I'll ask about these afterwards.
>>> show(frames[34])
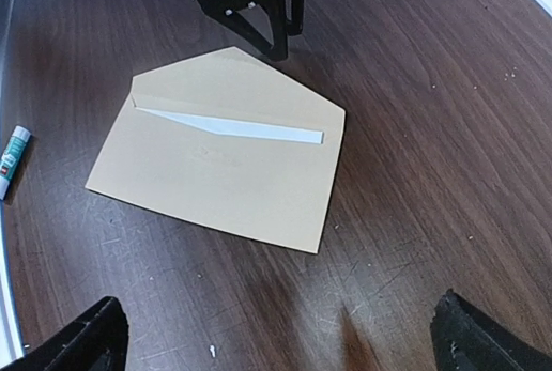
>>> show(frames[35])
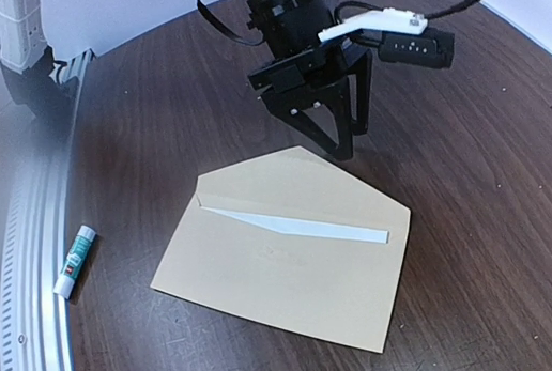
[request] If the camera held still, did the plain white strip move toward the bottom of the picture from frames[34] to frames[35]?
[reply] yes
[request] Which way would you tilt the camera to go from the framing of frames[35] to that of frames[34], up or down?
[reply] down
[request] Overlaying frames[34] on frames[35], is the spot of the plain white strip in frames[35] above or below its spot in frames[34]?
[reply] below
